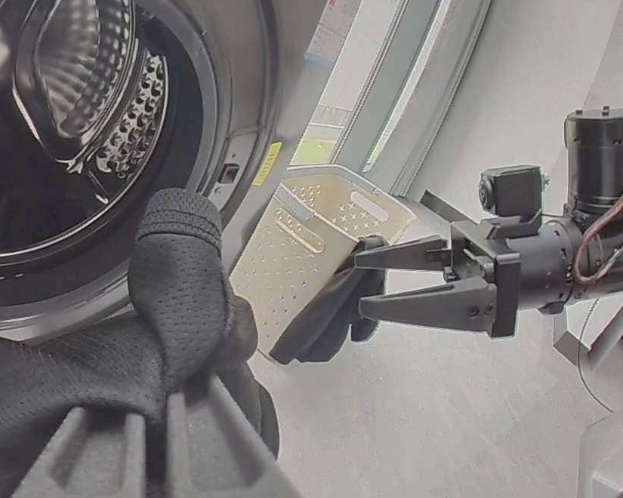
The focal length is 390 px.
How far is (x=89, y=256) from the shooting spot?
36.9cm

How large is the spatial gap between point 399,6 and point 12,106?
6.256 ft

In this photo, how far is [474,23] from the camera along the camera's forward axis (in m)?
1.921

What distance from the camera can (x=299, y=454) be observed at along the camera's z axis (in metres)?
0.749

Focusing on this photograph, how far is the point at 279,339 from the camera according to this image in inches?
30.50

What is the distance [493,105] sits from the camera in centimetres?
212.0

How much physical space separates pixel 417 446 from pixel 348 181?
658 millimetres

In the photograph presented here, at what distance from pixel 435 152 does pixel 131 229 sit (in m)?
2.224

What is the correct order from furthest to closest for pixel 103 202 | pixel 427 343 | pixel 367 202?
pixel 427 343
pixel 367 202
pixel 103 202

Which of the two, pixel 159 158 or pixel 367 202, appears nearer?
pixel 159 158

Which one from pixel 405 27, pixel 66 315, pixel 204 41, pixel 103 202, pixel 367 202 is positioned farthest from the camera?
pixel 405 27

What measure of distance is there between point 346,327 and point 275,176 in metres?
0.426

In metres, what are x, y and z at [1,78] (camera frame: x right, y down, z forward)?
(-0.378, -0.203, 0.351)

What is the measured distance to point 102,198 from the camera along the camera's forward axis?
41.2cm

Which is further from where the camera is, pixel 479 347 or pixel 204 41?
pixel 479 347

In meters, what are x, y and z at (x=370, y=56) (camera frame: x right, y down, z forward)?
(0.341, -0.909, 1.864)

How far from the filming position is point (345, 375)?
0.998 metres

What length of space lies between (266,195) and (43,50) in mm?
354

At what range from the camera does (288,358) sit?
2.567 ft

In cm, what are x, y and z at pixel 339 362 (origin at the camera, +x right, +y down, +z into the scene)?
(7.6, 27.7, 102.5)

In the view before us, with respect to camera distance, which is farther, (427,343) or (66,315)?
(427,343)

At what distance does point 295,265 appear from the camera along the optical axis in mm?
787

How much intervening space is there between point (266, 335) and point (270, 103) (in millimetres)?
590
